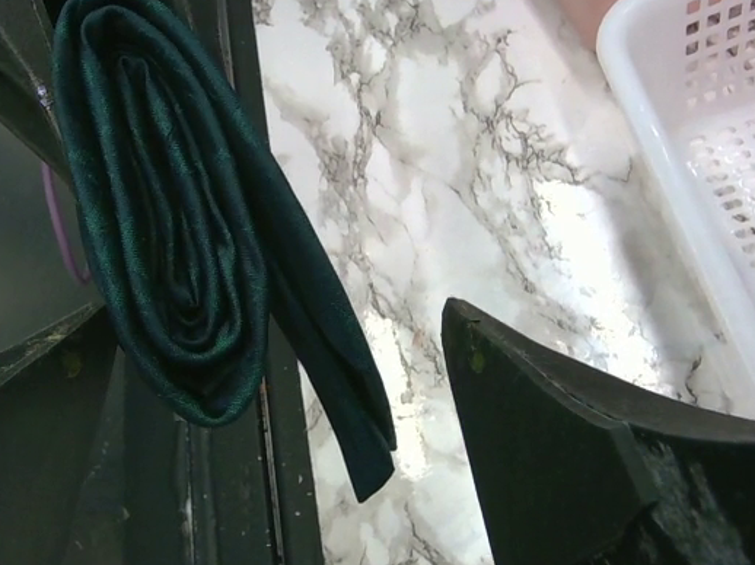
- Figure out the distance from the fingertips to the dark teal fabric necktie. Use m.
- roughly 0.034 m
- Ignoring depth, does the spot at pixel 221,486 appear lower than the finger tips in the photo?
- Yes.
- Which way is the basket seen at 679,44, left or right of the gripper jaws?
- Hmm, right.
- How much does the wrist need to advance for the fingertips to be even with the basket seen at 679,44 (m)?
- 0.204 m more.
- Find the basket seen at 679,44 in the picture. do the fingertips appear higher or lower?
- The fingertips are lower in the picture.
